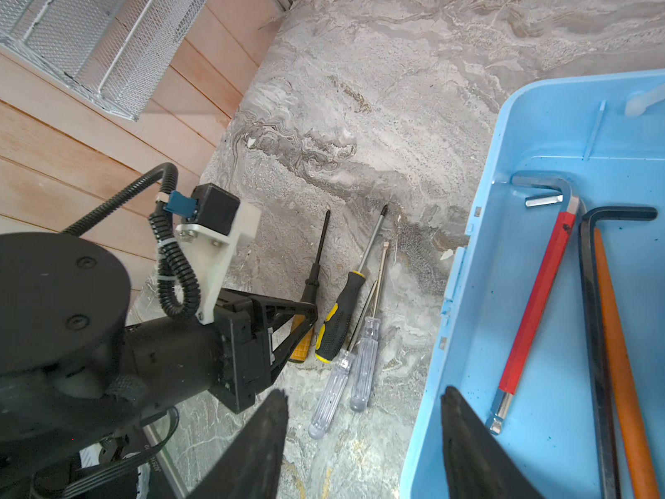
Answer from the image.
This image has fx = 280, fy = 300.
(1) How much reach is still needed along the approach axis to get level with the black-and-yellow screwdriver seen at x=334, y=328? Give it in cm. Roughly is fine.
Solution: 14 cm
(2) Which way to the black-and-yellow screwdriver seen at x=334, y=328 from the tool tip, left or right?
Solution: Left
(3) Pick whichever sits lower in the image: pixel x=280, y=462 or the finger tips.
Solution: Pixel x=280, y=462
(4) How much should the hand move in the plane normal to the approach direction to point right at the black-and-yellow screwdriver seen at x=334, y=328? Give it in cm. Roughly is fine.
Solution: Left 2 cm, down 9 cm
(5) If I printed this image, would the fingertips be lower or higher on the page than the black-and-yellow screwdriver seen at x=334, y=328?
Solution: Lower
